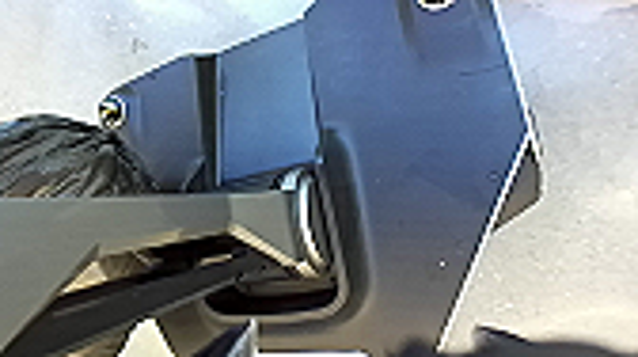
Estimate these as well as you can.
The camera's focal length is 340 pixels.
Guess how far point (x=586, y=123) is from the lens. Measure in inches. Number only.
23.3
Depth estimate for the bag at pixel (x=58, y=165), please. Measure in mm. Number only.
344
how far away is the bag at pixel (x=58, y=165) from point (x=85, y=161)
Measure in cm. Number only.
2.3
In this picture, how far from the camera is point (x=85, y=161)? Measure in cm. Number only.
35.8
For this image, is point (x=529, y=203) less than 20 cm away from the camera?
No
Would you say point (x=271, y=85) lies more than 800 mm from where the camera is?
No
